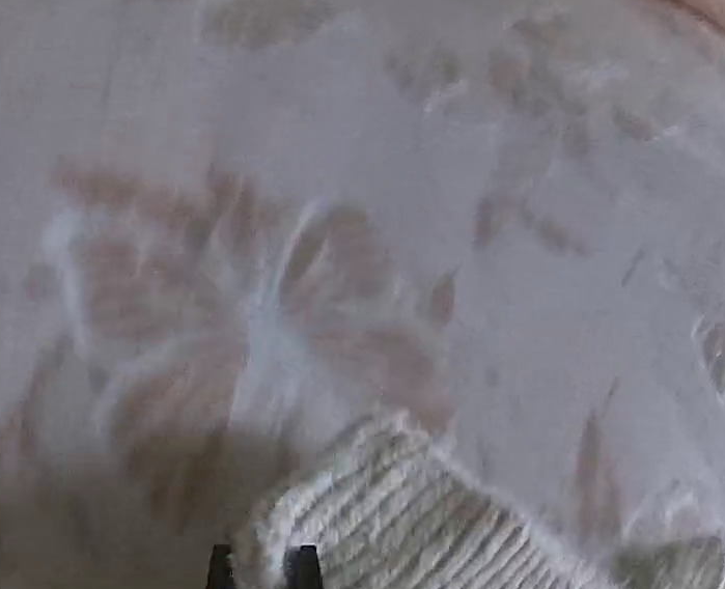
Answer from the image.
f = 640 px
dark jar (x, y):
No dark jar in view.
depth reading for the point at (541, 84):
0.36 meters.
